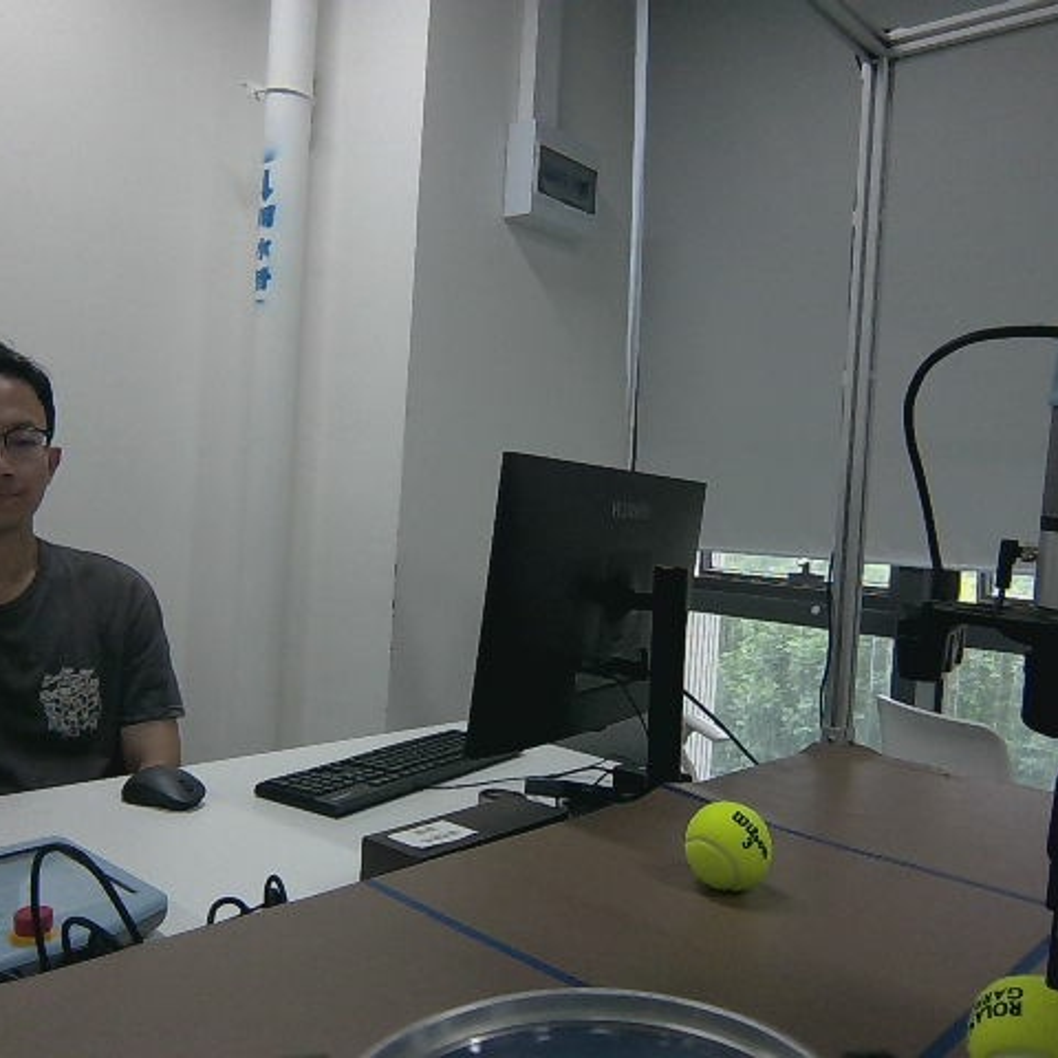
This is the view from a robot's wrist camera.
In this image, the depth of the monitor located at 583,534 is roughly 1158 millimeters.
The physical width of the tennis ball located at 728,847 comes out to 67 millimeters.
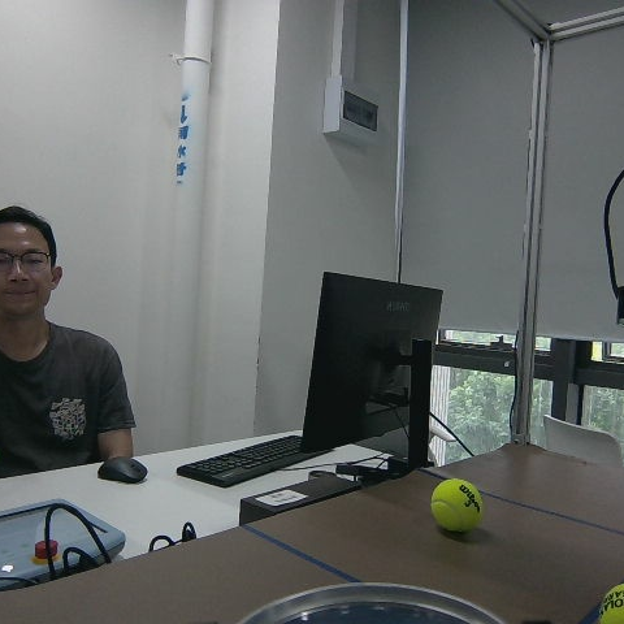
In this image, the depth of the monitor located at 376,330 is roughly 1180 millimeters.
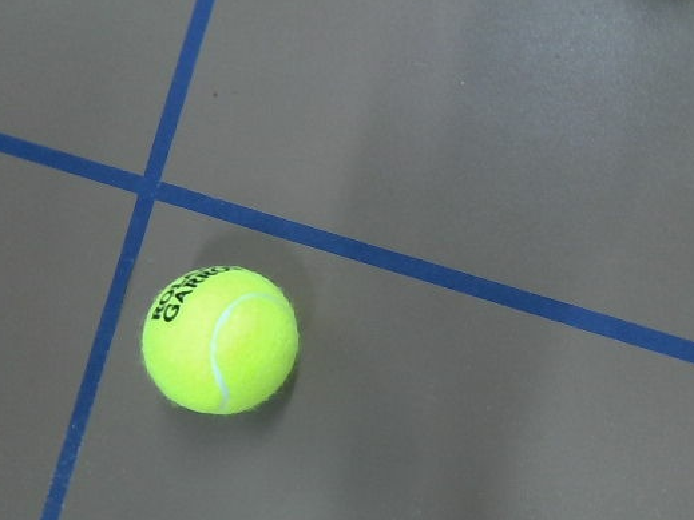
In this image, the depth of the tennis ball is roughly 262 millimeters.
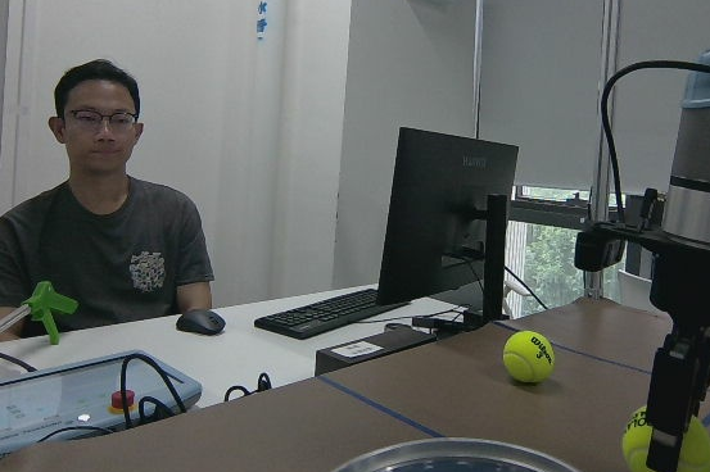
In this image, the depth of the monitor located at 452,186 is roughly 1182 millimeters.
